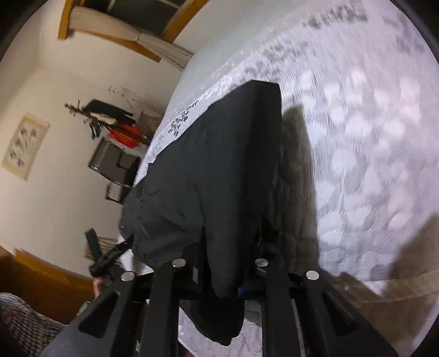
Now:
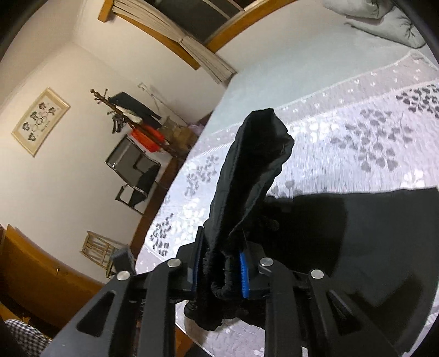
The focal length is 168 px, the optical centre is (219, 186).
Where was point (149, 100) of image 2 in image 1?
[122, 100]
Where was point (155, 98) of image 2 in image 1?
[127, 97]
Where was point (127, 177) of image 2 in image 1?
[111, 176]
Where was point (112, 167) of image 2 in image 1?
[95, 169]
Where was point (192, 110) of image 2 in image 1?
[163, 100]
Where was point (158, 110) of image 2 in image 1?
[131, 107]
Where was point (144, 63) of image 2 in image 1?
[109, 67]
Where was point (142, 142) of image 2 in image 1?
[121, 141]
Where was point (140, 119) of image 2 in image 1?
[114, 120]
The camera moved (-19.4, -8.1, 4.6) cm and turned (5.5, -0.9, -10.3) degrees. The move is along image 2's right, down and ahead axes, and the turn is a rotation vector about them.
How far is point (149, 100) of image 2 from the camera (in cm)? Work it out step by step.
Same point in image 1: (122, 100)
Lens distortion: too large to triangulate
Estimated depth ≈ 232.9 cm
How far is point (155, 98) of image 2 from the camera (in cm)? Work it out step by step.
Same point in image 1: (127, 97)
Lens distortion: too large to triangulate
Estimated depth ≈ 240.0 cm
